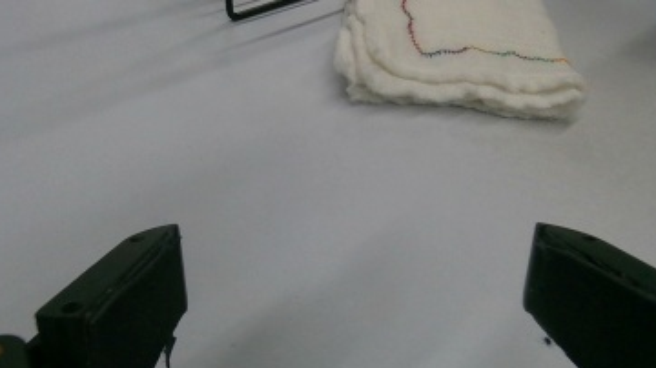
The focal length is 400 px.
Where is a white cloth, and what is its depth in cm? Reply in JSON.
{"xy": [469, 53], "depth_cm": 22.3}
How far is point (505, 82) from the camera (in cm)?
21.1
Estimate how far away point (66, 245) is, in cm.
14.8
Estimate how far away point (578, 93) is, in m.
0.212
